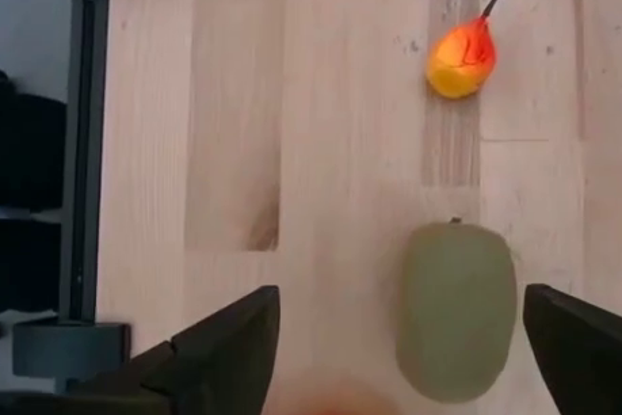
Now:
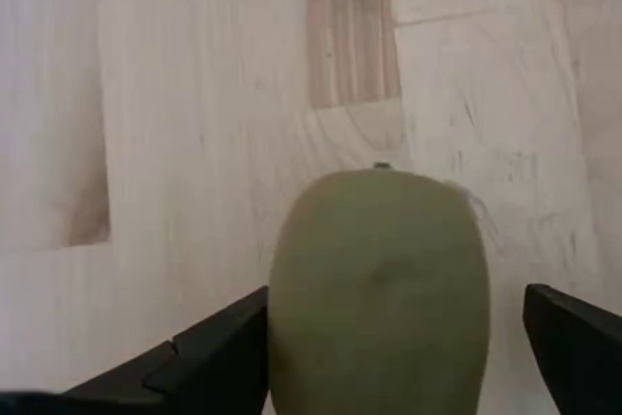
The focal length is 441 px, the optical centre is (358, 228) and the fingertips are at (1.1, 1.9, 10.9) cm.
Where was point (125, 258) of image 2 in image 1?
[286, 263]
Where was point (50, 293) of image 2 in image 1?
[232, 280]
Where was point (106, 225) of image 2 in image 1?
[275, 240]
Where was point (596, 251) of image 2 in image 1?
[583, 294]
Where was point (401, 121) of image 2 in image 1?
[477, 200]
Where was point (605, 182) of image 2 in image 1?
[593, 254]
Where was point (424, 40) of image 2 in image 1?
[498, 152]
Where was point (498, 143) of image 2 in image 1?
[534, 222]
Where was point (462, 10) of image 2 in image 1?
[523, 137]
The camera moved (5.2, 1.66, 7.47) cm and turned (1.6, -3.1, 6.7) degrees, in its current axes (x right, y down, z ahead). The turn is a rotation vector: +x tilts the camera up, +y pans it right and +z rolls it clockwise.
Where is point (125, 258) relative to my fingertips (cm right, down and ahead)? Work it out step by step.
In image 1: (286, 263)
Lens distortion: small
Without the rotation = (286, 263) rotated by (-1.6, 3.1, -6.7) degrees = (315, 282)
Parallax in x = 315 - 125 = 190 px
Pixels from centre = 315 - 358 = -43 px
Depth = (focal length * move right - pixels from centre * move ahead) / parallax = (441 * 5.2 - (-43) * 7.47) / 190 = (2293.2 - (-321.21)) / 190 = 2614.41 / 190 = 13.8 cm
Right of the camera = (x - centre x) * depth / focal length = (125 - 358) * 13.8 / 441 = -7.3 cm
Down from the camera = (y - centre y) * depth / focal length = (258 - 228) * 13.8 / 441 = 0.9 cm
From the fingertips = (right, down, depth) - fingertips = (-7.3, 0.9, 13.8) - (1.1, 1.9, 10.9) = (-8.4, -1.0, 2.9) cm
If I closed now, would that point be between the fingertips? no
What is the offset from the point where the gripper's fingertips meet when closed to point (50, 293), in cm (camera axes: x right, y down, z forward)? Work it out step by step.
In image 1: (232, 280)
Lens distortion: small
Without the rotation = (232, 280) rotated by (-1.6, 3.1, -6.7) degrees = (264, 305)
Parallax in x = 264 - 50 = 214 px
Pixels from centre = 264 - 358 = -94 px
Depth = (focal length * move right - pixels from centre * move ahead) / parallax = (441 * 5.2 - (-94) * 7.47) / 214 = (2293.2 - (-702.18)) / 214 = 2995.38 / 214 = 14.0 cm
Right of the camera = (x - centre x) * depth / focal length = (50 - 358) * 14.0 / 441 = -9.8 cm
Down from the camera = (y - centre y) * depth / focal length = (293 - 228) * 14.0 / 441 = 2.1 cm
From the fingertips = (right, down, depth) - fingertips = (-9.8, 2.1, 14.0) - (1.1, 1.9, 10.9) = (-10.9, 0.2, 3.1) cm
If I closed now, would that point be between the fingertips? no
